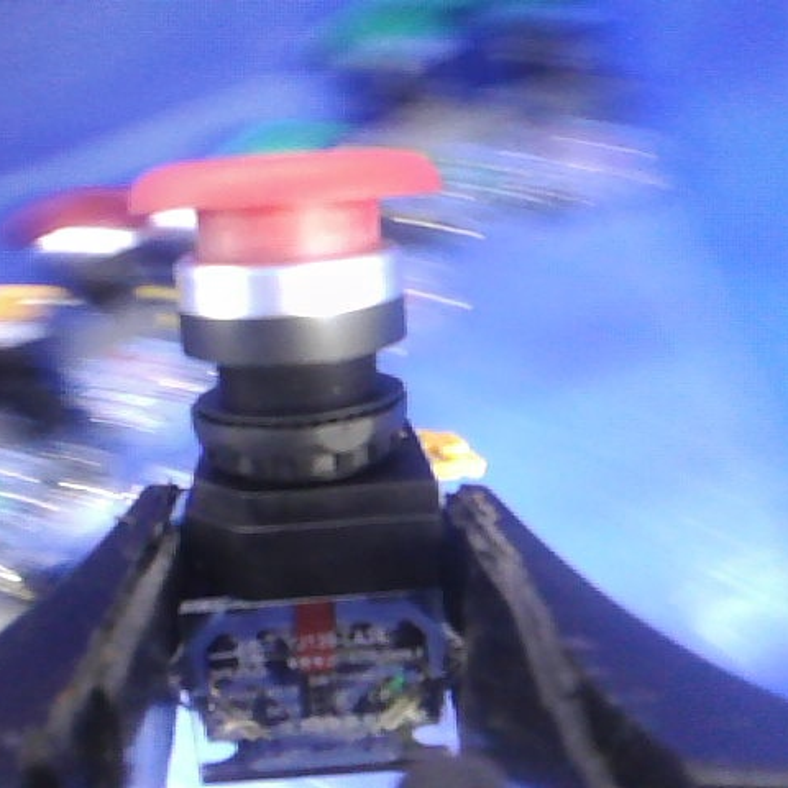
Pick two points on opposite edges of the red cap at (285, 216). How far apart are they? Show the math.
Physical span ≈ 1.3 cm
Edges: (281, 153), (289, 259)
Span in the image = √((289 - 281)² + (259 - 153)²) = 106 px
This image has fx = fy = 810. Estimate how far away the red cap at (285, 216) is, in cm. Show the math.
Depth = focal length · physical span / span in the image = 810 · 1.3 / 106 = 9.9 cm
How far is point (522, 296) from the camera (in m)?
0.29
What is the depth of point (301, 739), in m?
0.10
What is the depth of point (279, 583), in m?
0.10
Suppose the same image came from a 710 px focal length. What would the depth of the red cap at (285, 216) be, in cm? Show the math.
Depth = focal length · physical span / span in the image = 710 · 1.3 / 106 = 8.7 cm
